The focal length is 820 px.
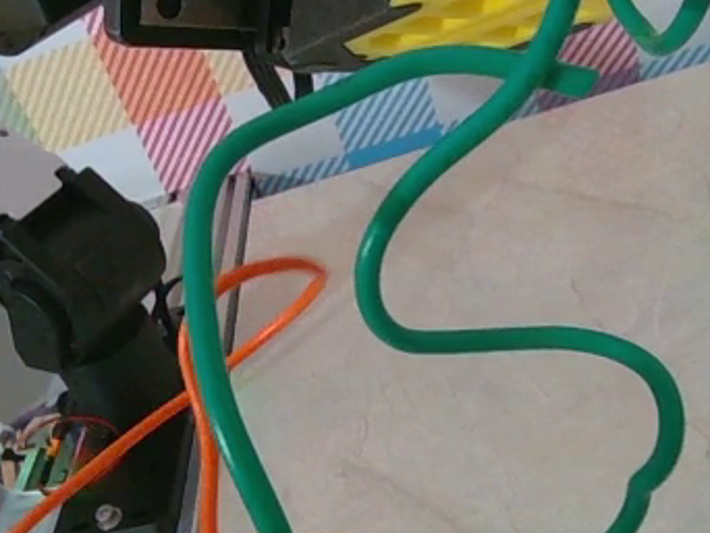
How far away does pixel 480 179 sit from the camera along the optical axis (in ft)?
2.005

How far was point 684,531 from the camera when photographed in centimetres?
33.1

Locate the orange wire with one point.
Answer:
[260, 266]

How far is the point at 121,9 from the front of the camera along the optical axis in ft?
0.548

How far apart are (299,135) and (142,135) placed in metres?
0.144

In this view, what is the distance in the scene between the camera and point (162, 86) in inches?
27.80

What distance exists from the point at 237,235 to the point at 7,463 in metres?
0.255

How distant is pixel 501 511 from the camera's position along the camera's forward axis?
0.363m

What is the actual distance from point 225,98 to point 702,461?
1.644 ft

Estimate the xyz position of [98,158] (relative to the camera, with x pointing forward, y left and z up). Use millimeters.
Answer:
(741, 239, 100)

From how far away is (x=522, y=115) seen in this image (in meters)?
0.723

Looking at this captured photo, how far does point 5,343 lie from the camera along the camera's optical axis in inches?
24.48

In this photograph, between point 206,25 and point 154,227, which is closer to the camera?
point 206,25

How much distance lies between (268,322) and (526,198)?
195mm

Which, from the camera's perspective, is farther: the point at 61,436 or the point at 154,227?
the point at 61,436

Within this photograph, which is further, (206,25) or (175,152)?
(175,152)

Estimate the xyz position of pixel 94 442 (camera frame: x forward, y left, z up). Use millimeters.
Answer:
(454, 149, -101)

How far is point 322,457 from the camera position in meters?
0.421
